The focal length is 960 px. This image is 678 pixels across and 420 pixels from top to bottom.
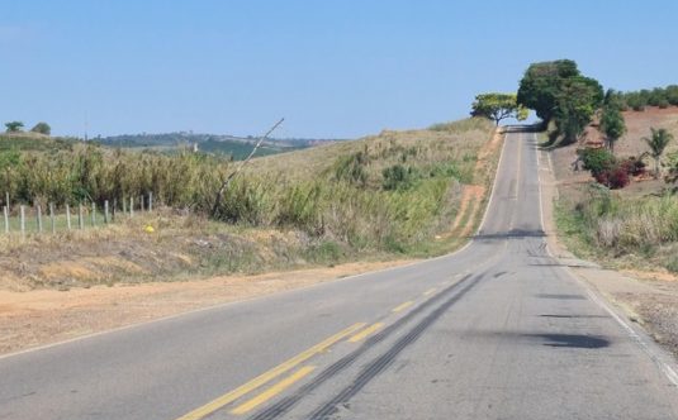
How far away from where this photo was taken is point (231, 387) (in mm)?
10047

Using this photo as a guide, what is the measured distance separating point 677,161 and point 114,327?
68869mm

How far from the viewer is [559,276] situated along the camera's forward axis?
31.6 metres

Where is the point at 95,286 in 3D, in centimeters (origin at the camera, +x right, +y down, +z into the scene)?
(-634, 200, 2533)

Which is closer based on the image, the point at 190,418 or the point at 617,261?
the point at 190,418

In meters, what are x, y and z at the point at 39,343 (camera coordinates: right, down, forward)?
(-4.34, 1.94, 14.12)

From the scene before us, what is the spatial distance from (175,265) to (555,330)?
60.6 ft

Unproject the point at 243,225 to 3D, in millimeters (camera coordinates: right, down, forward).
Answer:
(-4215, 708, 42959)

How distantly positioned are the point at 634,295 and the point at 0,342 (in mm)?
15372

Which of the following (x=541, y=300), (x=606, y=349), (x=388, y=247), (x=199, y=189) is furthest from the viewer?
(x=388, y=247)

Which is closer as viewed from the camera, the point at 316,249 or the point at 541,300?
the point at 541,300

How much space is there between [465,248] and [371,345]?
49.2 m

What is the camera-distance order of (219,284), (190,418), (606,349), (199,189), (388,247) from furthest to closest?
1. (388,247)
2. (199,189)
3. (219,284)
4. (606,349)
5. (190,418)

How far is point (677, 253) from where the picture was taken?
37753 mm

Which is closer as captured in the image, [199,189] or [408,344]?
[408,344]

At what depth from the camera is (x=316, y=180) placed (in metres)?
53.8

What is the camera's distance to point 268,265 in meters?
37.3

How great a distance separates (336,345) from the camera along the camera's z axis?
1325 cm

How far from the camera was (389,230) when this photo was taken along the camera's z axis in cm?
5922

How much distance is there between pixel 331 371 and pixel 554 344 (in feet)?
13.1

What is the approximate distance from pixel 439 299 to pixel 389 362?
391 inches

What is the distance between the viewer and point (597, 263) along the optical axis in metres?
43.1

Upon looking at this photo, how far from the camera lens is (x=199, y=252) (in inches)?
1349
